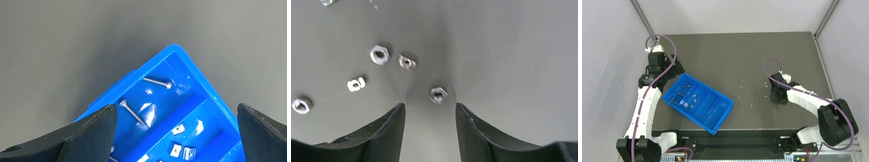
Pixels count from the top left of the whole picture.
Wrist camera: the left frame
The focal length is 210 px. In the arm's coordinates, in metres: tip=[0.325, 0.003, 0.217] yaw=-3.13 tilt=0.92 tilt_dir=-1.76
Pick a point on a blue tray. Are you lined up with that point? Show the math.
Blue tray: pixel (175, 49)
Where the gripper would land, going straight down: (147, 97)
Error right in the picture ~ 0.026 m
Error up in the picture ~ 0.062 m
Picture right, in the arm's axes = (cos(yaw), sin(yaw)) = (cos(-3.13), sin(-3.13)) = (-1.000, -0.012)
Picture up, in the arm's axes = (-sin(yaw), cos(yaw)) = (0.012, -1.000)
Move = error right * picture right + error up * picture up = 0.026 * (-1.000, -0.012) + 0.062 * (0.012, -1.000) = (-0.025, -0.062) m
Goal = tip + move = (0.325, 0.003) + (-0.025, -0.062) = (0.300, -0.059) m
Distance to move = sqrt((-0.025)**2 + (-0.062)**2) = 0.067 m
Lined up (within 0.02 m)? 0.067 >= 0.02, so no
